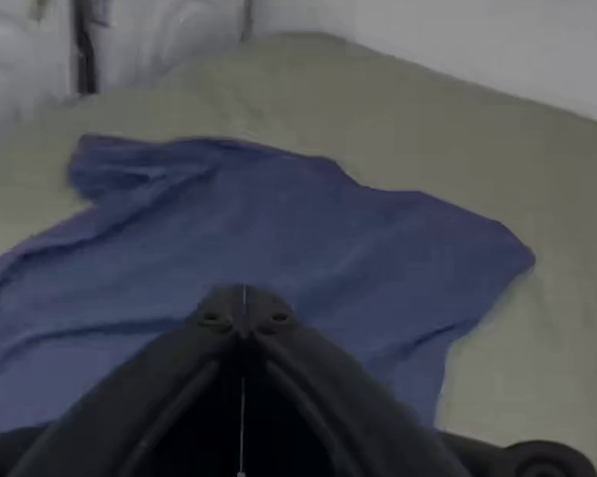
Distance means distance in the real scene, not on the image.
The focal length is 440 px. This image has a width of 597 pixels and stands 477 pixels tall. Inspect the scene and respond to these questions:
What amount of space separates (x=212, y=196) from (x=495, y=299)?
0.359 meters

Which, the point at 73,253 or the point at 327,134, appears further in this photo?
the point at 327,134

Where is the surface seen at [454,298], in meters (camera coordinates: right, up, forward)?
(0.169, -0.072, 0.472)

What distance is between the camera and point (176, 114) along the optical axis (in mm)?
697

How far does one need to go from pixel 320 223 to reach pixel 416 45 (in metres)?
0.842

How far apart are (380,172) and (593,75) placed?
768 mm

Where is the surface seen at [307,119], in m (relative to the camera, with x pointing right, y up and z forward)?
(0.018, 0.207, 0.749)

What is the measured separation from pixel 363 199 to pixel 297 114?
263 millimetres

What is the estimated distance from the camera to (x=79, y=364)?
35.2 centimetres

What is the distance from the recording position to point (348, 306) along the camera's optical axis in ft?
1.475

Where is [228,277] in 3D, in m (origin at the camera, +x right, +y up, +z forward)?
(-0.071, -0.041, 0.453)

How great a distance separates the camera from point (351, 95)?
2.831 ft

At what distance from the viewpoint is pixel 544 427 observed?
359 mm

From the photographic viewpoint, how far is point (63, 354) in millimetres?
354

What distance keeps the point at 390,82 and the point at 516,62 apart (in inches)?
15.31

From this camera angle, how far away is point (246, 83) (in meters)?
0.833

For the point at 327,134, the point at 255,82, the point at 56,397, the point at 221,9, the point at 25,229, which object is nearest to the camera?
the point at 56,397

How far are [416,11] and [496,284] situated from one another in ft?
2.937

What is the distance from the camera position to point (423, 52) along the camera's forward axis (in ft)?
3.702

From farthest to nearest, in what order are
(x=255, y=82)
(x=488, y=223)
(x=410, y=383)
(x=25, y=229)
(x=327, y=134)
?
(x=255, y=82) > (x=327, y=134) > (x=488, y=223) > (x=25, y=229) > (x=410, y=383)

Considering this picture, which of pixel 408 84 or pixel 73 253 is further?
pixel 408 84

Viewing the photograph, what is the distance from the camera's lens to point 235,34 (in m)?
1.191

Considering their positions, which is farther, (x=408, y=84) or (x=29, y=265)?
(x=408, y=84)
